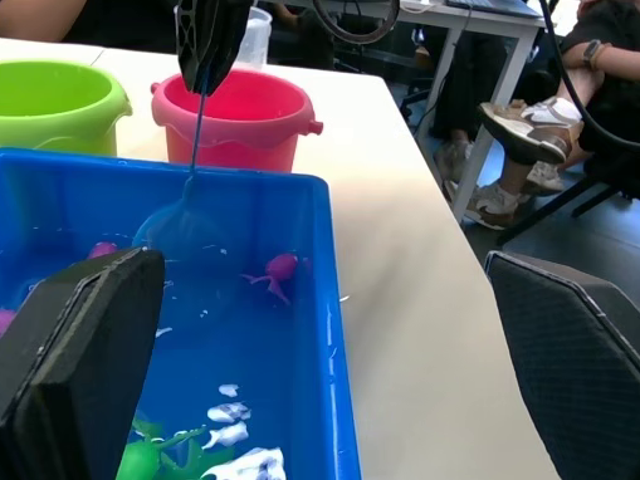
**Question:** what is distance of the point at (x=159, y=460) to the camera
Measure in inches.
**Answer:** Roughly 7.3in

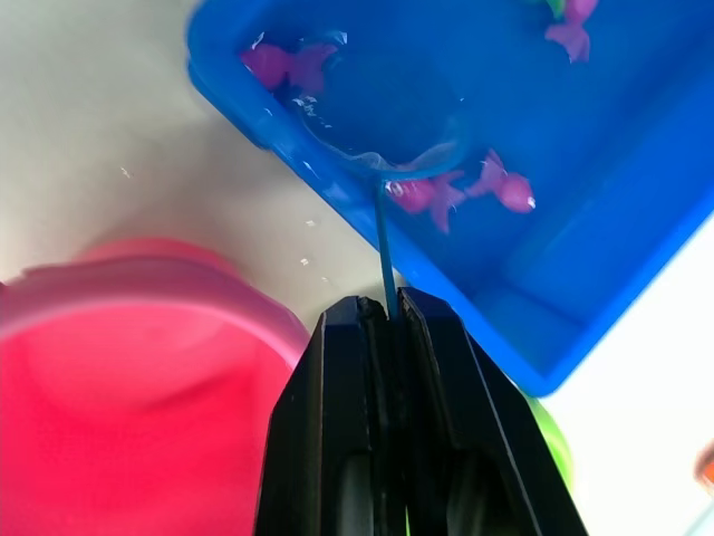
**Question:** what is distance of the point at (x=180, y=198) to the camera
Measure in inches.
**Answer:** Roughly 7.4in

